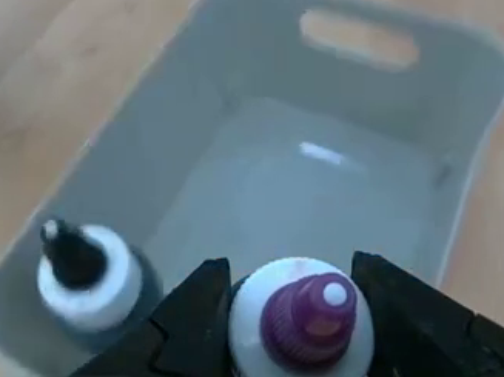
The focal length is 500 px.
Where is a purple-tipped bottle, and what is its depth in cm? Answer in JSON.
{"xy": [295, 336], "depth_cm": 7.6}
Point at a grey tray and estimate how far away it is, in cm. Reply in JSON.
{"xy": [440, 100], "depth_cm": 23.8}
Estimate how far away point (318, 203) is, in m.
0.261
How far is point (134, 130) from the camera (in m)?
0.212
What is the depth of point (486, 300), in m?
0.232
